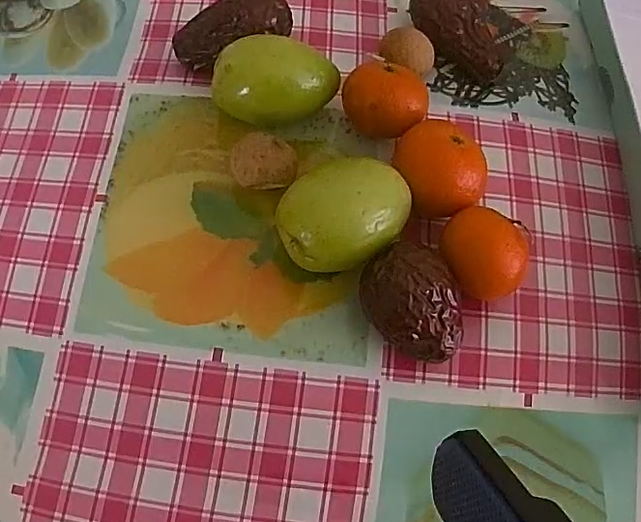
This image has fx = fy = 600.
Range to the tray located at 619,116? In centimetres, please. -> The camera is 26.1 centimetres from the tray located at 619,116.
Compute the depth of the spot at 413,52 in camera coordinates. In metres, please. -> About 0.258 metres.
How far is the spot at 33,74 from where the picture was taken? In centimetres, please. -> Close to 26.2 centimetres.
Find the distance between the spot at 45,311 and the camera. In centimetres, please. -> Around 22.0 centimetres.
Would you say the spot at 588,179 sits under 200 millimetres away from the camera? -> no
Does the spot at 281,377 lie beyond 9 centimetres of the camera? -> yes
